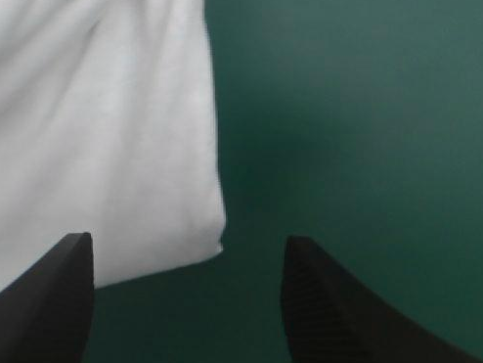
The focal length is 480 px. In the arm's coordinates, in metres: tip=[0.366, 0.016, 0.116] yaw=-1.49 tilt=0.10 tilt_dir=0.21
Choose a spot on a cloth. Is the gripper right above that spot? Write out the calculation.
Cloth: pixel (43, 96)
Going straight down, the gripper lands at: (188, 217)
Error right in the image ≈ -0.044 m
Error up in the image ≈ 0.038 m
Image right, in the arm's axes = (cos(yaw), sin(yaw)) = (cos(-1.49), sin(-1.49)) = (0.081, -0.997)
Image up, in the arm's axes = (-sin(yaw), cos(yaw)) = (0.997, 0.081)
Move = error right × image right + error up × image up = -0.044 × (0.081, -0.997) + 0.038 × (0.997, 0.081) = (0.034, 0.047) m
Target = tip + move = (0.366, 0.016) + (0.034, 0.047) = (0.400, 0.063) m
Length of the move = √(0.034² + 0.047²) = 0.058 m
Lined up (within 0.02 m)? 0.058 ≥ 0.02, so no
